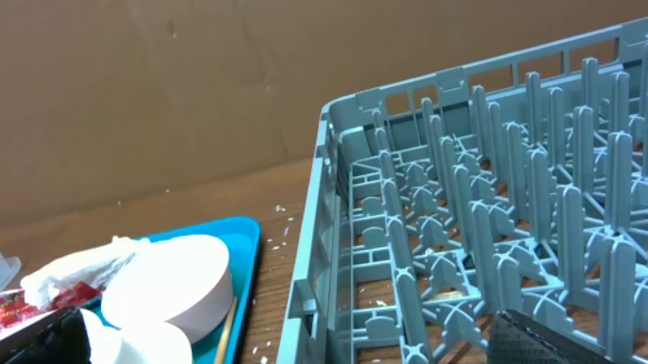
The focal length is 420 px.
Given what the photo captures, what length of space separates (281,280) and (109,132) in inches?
16.31

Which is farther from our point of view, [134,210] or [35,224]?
[35,224]

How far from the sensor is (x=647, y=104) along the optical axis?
0.346m

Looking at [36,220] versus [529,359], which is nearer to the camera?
[529,359]

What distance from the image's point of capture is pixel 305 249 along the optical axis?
10.36 inches

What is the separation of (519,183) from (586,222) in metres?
0.058

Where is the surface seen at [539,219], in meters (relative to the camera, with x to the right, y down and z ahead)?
(0.167, 0.029, 0.342)

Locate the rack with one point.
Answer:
[498, 216]

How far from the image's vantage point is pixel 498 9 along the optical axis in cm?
52.8

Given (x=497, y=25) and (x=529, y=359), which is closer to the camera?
(x=529, y=359)

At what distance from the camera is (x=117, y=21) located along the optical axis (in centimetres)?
54.8

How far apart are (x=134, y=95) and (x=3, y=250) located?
35.8 cm

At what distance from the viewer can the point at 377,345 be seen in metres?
0.311

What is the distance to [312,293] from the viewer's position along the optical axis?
0.766 ft

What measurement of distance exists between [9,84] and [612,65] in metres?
0.799

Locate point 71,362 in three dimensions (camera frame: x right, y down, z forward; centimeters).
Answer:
(-5.3, 3.8, 8.5)

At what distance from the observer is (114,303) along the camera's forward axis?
35.1 cm

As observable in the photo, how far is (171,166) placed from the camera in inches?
25.96
